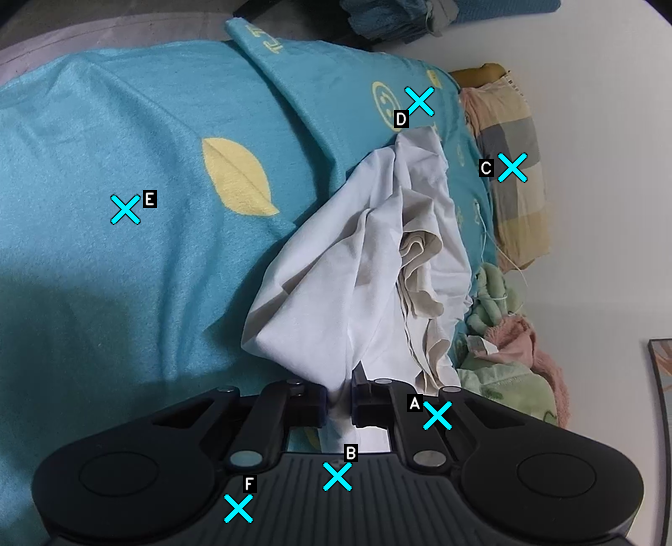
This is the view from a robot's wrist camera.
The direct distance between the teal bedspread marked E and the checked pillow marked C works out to 105.6 centimetres.
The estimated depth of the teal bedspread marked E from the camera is 11.5 centimetres.
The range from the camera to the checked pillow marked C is 85.4 centimetres.
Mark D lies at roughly 46.8 centimetres from the camera.
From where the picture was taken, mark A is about 9.1 centimetres away.
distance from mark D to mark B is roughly 57.5 centimetres
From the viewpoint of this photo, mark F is 4.4 centimetres away.
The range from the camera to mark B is 5.5 centimetres.
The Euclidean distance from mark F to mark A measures 6.8 centimetres.
